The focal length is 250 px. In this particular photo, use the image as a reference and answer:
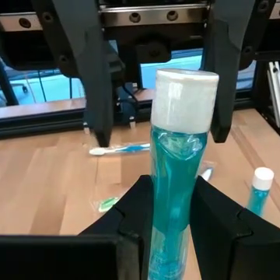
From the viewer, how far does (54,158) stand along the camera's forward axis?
528 mm

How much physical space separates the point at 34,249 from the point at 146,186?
0.06 m

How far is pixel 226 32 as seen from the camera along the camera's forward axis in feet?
0.35

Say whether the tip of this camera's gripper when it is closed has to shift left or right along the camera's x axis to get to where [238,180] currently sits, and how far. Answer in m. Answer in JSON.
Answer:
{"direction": "right", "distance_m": 0.156}

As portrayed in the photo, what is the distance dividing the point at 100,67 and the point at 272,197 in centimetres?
38.1

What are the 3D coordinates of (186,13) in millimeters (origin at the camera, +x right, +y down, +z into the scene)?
(25, -68, 135)

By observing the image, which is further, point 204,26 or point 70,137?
point 70,137

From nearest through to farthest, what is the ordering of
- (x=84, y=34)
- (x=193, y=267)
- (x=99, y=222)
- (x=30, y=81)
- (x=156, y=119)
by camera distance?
(x=99, y=222)
(x=156, y=119)
(x=84, y=34)
(x=193, y=267)
(x=30, y=81)

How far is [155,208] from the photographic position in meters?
0.10

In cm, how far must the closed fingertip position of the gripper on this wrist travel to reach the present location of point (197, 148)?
2.8

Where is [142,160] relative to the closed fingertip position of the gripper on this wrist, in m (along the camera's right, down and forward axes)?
(-0.008, 0.020, 0.383)

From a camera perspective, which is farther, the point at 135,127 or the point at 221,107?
the point at 135,127

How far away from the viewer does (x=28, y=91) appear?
2.78m

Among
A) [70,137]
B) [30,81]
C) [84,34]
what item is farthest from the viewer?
[30,81]

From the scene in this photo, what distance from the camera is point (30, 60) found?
0.16m

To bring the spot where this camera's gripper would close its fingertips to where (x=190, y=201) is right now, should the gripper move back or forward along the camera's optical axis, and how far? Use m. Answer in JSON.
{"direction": "back", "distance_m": 0.019}

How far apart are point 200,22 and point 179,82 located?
0.08m

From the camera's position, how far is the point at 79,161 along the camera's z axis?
1.677ft

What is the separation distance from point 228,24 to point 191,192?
0.242ft

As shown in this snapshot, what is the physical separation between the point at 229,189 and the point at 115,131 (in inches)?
11.12

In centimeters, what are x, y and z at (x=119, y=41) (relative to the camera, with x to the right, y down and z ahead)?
(-1.2, -5.9, 15.3)

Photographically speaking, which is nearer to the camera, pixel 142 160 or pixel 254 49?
pixel 254 49

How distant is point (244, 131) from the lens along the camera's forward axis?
53.4 centimetres

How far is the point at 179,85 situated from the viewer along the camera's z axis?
8.2cm

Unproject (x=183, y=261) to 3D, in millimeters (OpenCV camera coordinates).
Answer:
(18, 51, 105)

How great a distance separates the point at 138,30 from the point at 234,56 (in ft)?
0.21

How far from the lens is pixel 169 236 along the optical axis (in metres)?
0.10
